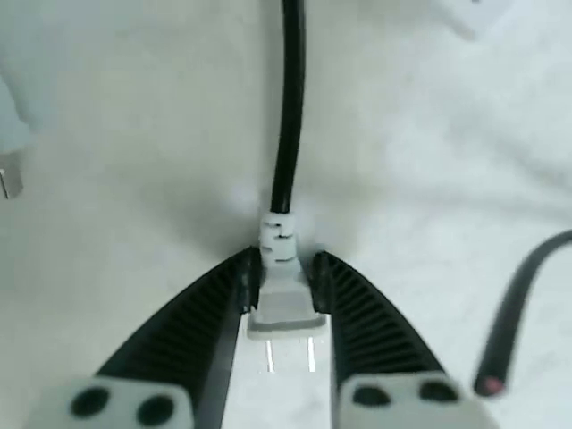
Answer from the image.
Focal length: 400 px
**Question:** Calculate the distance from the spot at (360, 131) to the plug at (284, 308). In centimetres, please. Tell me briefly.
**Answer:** It's about 5.9 centimetres.

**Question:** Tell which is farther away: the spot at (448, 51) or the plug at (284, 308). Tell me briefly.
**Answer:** The plug at (284, 308) is the farther one.

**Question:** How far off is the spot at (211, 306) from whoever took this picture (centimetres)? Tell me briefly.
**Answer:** Approximately 10.2 centimetres.

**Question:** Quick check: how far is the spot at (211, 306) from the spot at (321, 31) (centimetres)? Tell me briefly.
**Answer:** ~7.5 centimetres

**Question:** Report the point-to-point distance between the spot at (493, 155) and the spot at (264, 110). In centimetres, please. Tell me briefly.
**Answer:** 6.7 centimetres or so.

